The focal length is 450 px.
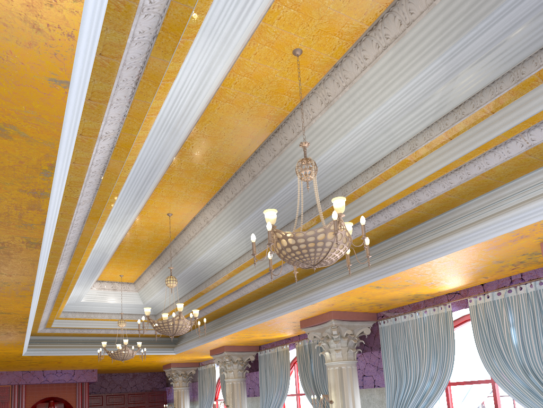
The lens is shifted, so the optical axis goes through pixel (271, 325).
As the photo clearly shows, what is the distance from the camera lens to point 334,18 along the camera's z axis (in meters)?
3.88

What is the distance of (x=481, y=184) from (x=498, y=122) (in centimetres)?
81

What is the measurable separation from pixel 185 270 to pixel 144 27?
6.82 m

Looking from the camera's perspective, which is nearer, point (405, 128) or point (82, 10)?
point (82, 10)

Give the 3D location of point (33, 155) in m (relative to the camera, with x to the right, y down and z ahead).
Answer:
(-1.37, -0.98, 2.61)

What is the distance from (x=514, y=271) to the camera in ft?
19.8

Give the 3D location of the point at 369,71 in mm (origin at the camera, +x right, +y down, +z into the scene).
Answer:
(910, -2354, 4202)

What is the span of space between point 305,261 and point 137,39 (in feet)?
6.38

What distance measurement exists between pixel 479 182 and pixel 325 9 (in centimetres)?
219

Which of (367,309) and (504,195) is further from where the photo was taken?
(367,309)

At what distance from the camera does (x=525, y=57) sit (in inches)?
140

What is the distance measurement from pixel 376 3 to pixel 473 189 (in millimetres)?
2010

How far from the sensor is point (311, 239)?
363cm

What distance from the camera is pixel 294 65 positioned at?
4.39 meters

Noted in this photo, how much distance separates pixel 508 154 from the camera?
4112 millimetres

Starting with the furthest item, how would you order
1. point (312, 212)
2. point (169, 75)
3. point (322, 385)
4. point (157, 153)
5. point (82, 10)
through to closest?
point (322, 385) > point (312, 212) > point (157, 153) > point (169, 75) > point (82, 10)

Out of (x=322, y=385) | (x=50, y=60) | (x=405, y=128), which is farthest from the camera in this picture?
(x=322, y=385)

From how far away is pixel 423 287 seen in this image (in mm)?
6646

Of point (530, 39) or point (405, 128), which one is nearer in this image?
point (530, 39)

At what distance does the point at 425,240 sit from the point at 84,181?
375 cm

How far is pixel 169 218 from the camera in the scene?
25.0 feet

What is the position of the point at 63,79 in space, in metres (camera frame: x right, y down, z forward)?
(-0.93, -1.10, 2.03)

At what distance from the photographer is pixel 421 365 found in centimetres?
748
